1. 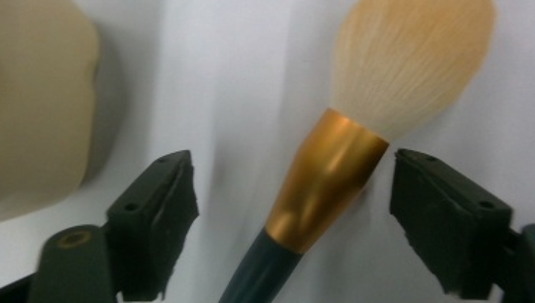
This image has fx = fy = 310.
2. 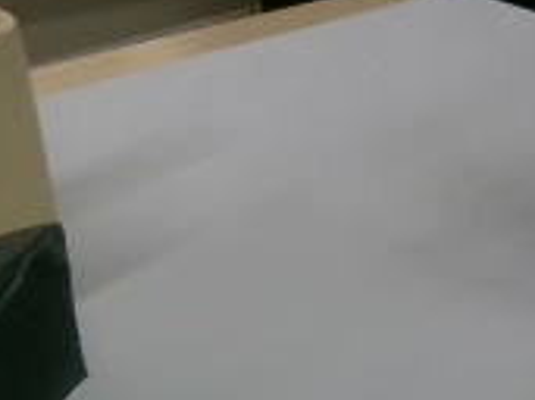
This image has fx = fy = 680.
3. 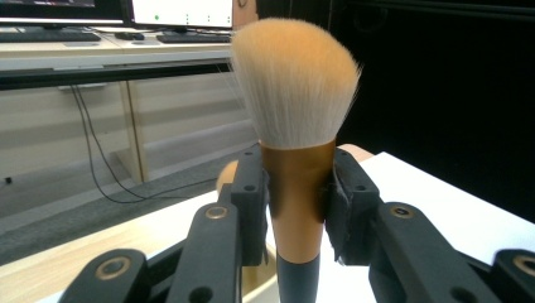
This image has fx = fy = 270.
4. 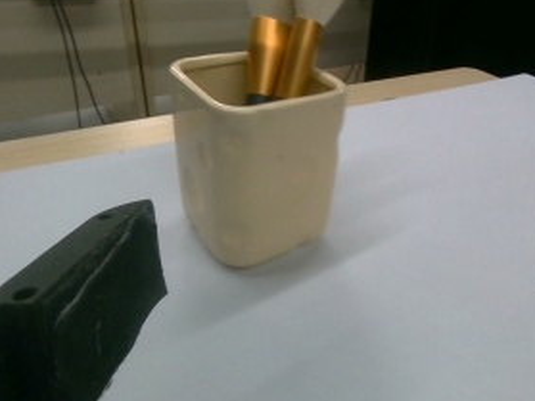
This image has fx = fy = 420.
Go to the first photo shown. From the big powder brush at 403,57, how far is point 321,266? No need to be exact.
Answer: 8 centimetres
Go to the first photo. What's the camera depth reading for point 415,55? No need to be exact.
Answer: 8 centimetres
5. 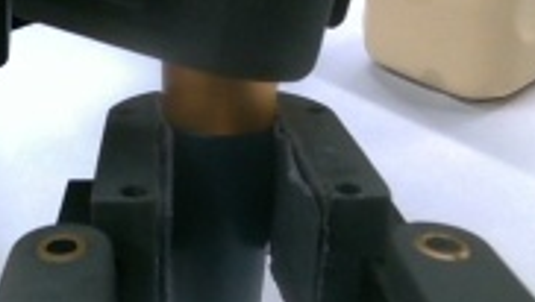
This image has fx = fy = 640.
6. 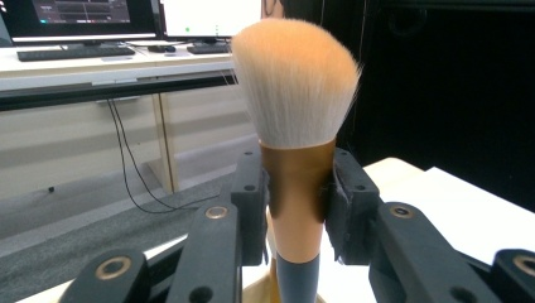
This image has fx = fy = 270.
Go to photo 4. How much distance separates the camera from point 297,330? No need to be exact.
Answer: 23 centimetres
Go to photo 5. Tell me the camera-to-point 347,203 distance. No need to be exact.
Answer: 7 centimetres
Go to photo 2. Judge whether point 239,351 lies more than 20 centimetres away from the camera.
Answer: yes
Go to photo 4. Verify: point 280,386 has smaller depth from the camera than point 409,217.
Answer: yes
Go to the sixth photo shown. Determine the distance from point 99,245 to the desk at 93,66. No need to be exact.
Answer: 77 centimetres
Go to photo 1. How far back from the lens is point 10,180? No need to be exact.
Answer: 9 centimetres
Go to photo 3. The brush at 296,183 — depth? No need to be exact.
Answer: 9 centimetres
